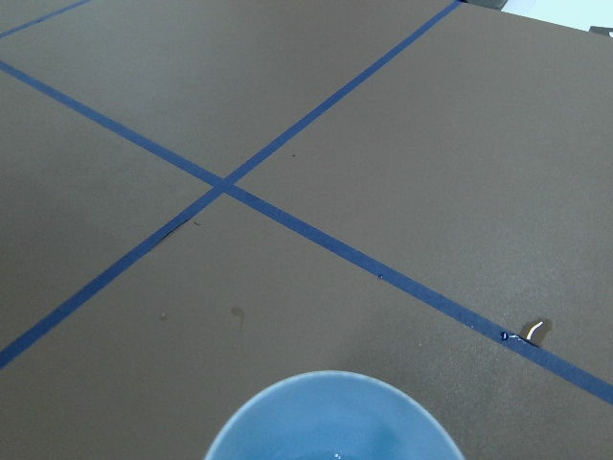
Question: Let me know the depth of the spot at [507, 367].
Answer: Somewhere near 22.7 centimeters.

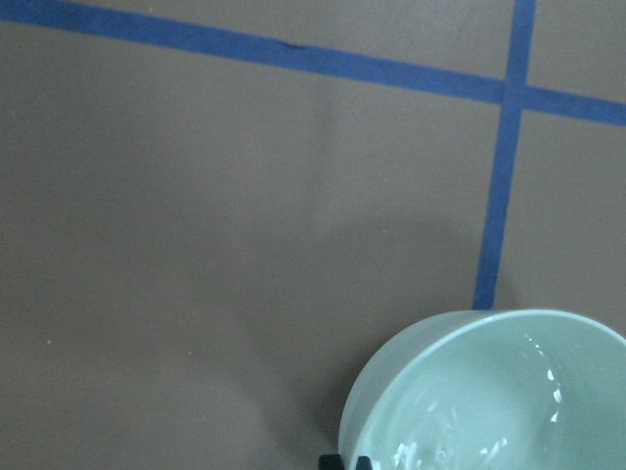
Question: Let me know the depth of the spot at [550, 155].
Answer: Somewhere near 19.7 centimeters.

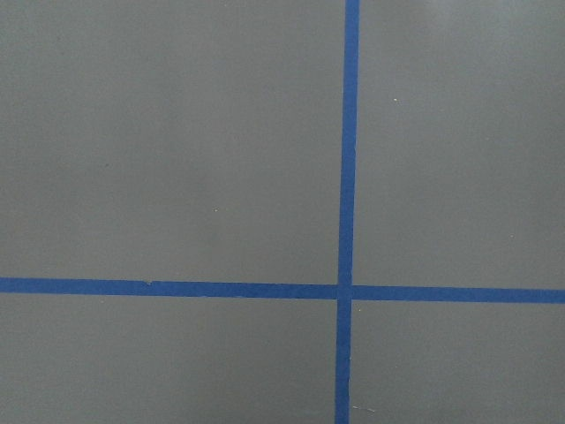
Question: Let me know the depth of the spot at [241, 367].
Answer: Somewhere near 28.2 centimeters.

